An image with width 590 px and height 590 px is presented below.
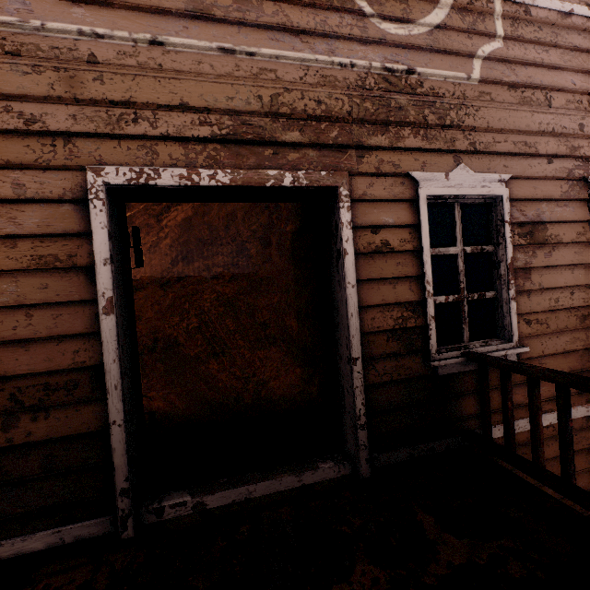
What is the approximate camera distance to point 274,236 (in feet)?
18.4

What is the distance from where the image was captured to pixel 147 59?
2002 mm

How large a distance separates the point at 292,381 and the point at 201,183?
3.57 metres

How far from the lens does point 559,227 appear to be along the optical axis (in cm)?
290

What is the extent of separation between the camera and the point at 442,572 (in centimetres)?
158

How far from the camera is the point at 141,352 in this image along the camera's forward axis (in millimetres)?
4172

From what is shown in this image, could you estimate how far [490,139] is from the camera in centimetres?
269

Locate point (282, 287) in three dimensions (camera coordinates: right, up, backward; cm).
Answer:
(-22, 14, -525)

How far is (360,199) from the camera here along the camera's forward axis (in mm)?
2369

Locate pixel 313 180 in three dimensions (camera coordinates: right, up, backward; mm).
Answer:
(138, 838, -2154)

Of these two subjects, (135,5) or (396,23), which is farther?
(396,23)

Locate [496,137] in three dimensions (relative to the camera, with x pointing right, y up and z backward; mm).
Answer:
(1851, 1444, -2711)

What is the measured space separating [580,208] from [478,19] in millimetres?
2040

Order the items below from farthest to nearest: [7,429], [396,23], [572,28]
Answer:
1. [572,28]
2. [396,23]
3. [7,429]

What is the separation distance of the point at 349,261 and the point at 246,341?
9.15 feet

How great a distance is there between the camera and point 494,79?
2691 millimetres

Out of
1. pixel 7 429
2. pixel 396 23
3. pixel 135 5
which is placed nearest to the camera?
pixel 7 429

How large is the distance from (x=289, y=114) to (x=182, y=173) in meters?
0.94

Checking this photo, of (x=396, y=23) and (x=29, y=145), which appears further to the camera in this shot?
(x=396, y=23)

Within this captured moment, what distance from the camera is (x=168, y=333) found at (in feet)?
14.1

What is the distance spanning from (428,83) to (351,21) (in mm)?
805

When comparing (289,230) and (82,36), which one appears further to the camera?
(289,230)

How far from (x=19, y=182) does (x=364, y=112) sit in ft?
8.03
